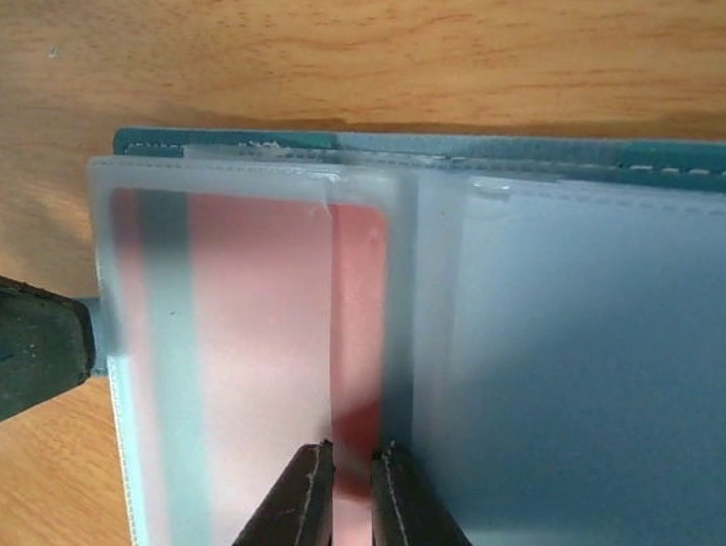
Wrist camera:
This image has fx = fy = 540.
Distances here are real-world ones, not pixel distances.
> Judging from the image, how far is point 548,285 from point 456,412?
~25 millimetres
> For the log: distance between point 483,173 and point 136,497?
~104 millimetres
> Tell me the distance between point 478,33 and point 171,106.
~65 millimetres
> At what distance from the camera does point 548,285 appear?
~71 millimetres
> What's the camera depth reading for point 456,412?
~83 millimetres
> Is point 171,106 in excess of 250 millimetres from the lens?
nope
